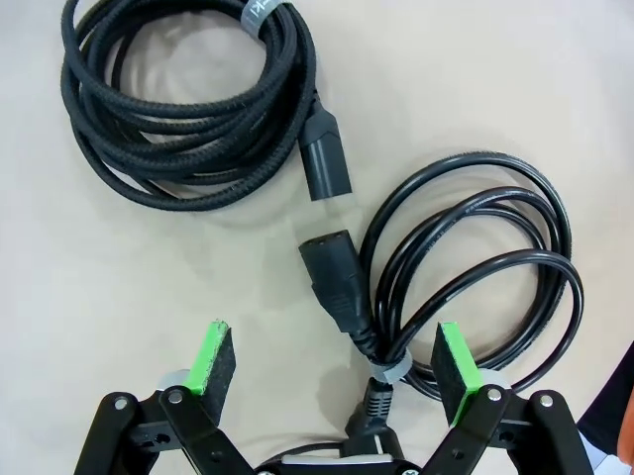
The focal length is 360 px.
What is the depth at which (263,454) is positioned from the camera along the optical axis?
0.20 meters

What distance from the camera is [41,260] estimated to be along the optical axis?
0.16 m

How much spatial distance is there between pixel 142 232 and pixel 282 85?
0.309 feet

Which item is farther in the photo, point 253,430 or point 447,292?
point 253,430

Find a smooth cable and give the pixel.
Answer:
(485, 268)

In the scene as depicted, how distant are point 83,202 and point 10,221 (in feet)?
0.18

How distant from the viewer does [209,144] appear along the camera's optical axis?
0.12 m

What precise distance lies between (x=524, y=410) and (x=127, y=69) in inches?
8.03

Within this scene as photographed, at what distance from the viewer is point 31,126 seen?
13.7 cm

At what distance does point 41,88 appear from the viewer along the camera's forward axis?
0.13 m

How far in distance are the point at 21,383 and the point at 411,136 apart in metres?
0.29

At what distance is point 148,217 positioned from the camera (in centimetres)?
15.7

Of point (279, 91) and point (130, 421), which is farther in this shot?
point (279, 91)

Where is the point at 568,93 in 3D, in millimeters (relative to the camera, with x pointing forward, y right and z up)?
(156, 141, 85)

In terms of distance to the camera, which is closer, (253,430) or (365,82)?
(365,82)

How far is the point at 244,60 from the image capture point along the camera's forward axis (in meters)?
0.14

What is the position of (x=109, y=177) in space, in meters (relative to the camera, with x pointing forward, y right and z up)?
(0.111, -0.073, 0.024)

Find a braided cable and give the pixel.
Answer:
[179,99]

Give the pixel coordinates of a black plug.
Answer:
(336,282)

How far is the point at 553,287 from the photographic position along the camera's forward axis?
0.18 metres
